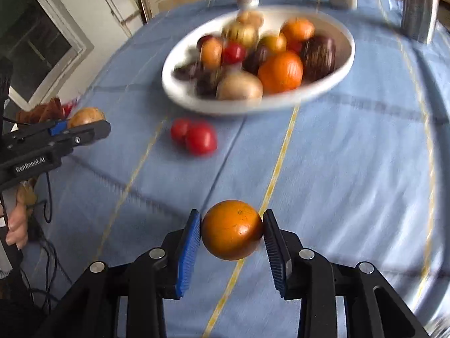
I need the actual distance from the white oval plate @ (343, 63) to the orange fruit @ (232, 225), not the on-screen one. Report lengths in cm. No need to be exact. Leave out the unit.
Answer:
19
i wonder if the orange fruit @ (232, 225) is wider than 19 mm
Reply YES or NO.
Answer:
YES
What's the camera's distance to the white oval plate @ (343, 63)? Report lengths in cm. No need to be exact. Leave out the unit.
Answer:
17
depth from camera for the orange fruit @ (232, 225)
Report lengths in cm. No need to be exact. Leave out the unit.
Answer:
11
